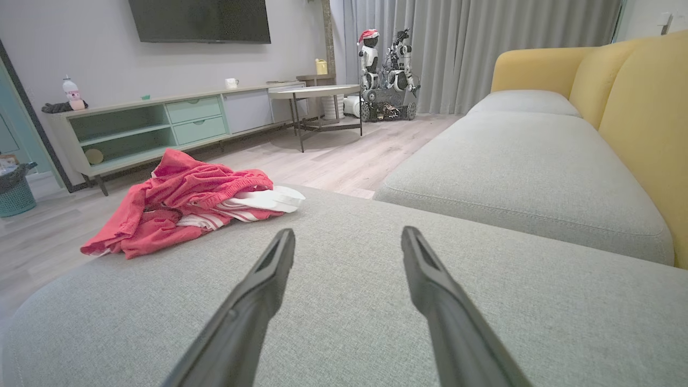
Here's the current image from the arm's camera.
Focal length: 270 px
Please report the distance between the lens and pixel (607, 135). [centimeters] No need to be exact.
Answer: 96 cm
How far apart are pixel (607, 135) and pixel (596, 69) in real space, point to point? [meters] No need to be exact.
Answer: 0.64 m
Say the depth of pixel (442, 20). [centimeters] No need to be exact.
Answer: 309 cm
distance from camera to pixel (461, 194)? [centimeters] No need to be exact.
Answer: 55 cm
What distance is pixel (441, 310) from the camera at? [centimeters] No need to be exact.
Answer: 7 cm
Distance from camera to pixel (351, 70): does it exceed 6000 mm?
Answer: No
